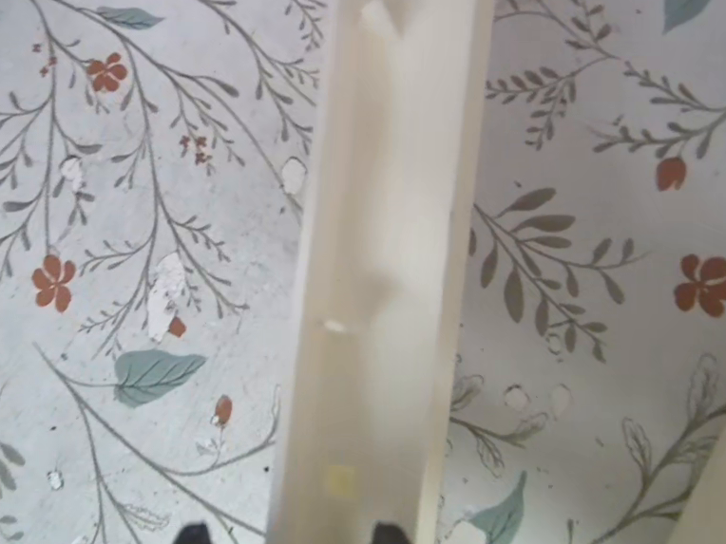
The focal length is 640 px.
> What depth would a depth sensor at the camera report for the spot at column 568, row 481? A rough figure will do. Reply in plain English.
Depth: 19 cm.
> What depth would a depth sensor at the camera report for the spot at column 228, row 210? A rough figure will do. Reply in plain English.
Depth: 22 cm.
> What depth would a depth sensor at the camera report for the spot at column 568, row 347? A rough figure will do. Reply in plain English.
Depth: 20 cm.
> What depth would a depth sensor at the camera report for the spot at column 457, row 400? A rough figure will do. Reply in plain English.
Depth: 20 cm.
> What depth would a depth sensor at the camera report for the spot at column 618, row 541? A rough figure will do. Reply in plain English.
Depth: 19 cm.
> What depth would a depth sensor at the camera report for the spot at column 138, row 202? A rough figure will do. Reply in plain English.
Depth: 22 cm.
> Estimate depth: the spot at column 706, row 474. A rough figure will do. Reply in plain English.
I'd estimate 19 cm.
